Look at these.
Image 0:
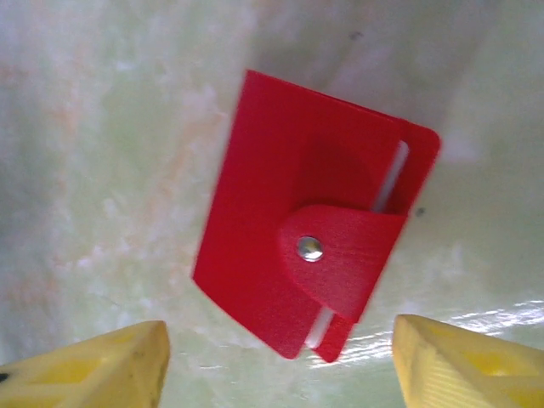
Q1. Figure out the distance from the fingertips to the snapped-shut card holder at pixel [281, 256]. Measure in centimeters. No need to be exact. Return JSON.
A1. {"answer_cm": 5}

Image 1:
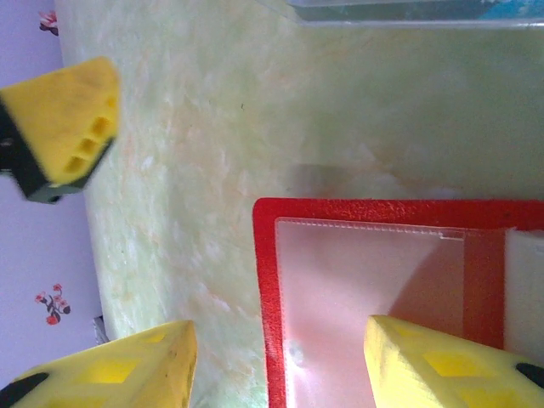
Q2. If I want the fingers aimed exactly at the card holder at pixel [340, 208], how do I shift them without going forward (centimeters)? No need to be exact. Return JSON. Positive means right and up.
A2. {"right_cm": 2, "up_cm": 3}

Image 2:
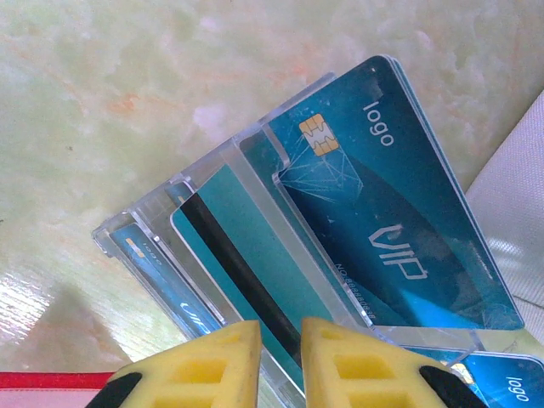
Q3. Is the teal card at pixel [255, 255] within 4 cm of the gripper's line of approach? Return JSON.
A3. {"answer": true}

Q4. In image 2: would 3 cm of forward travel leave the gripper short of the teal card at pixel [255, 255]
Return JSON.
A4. {"answer": false}

